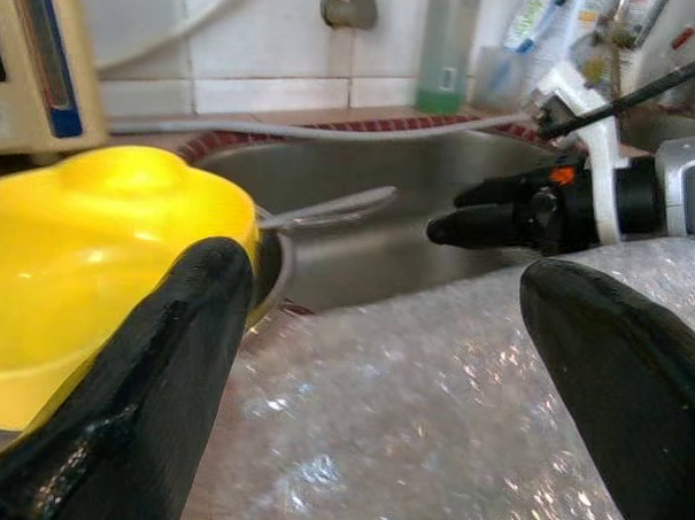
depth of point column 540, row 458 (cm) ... 12.1
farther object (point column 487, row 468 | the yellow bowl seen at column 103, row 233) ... yellow bowl seen at column 103, row 233
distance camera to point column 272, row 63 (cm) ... 51.4
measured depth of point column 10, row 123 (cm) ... 28.9
